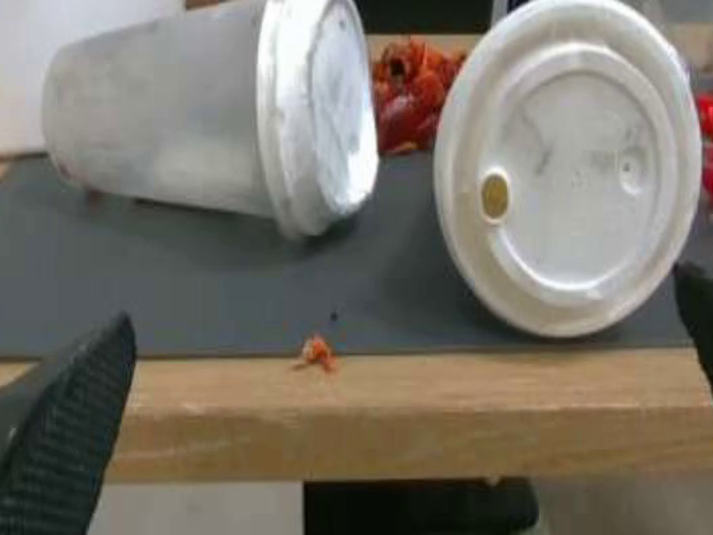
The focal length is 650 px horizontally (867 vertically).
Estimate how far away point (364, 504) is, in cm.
122.3
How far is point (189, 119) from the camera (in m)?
0.273
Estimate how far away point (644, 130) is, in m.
0.208
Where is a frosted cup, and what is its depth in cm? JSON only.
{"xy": [233, 107], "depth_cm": 25.9}
